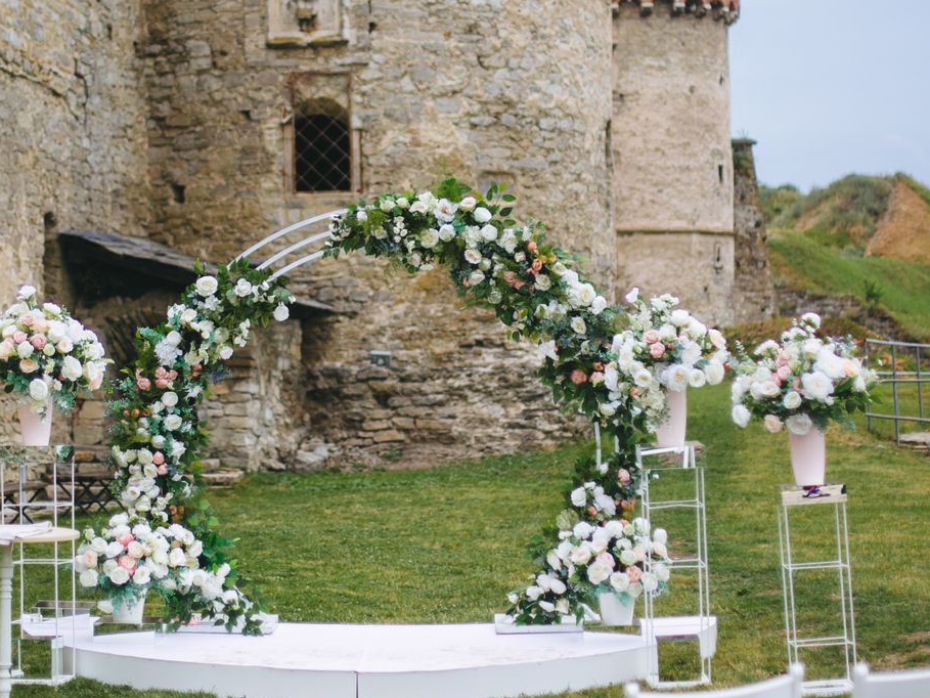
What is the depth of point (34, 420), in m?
9.141
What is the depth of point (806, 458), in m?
8.766
